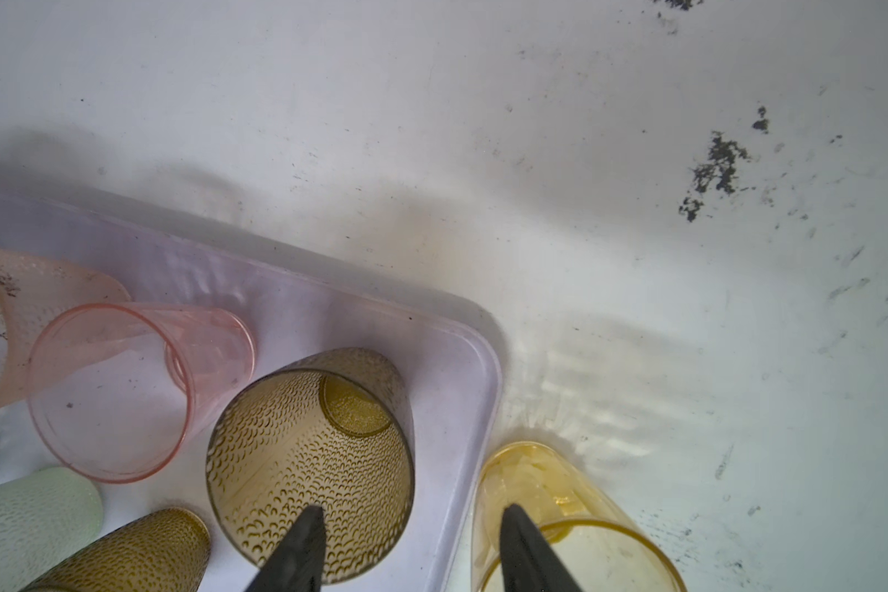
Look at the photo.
To tap the frosted green tumbler at (40, 522) on the edge farthest from the gripper, which edge should the gripper aim for, left or right as seen by the camera?
A: right
B: left
B: left

Where would you grab the tray at (302, 315), its right or left side, to pull it in toward the middle of the image?
A: right
B: left
A: right

Splitting the photo into two halves along a vertical line through the gripper, is the frosted green tumbler at (40, 522) found in the left or right part?
A: left
B: right
A: left

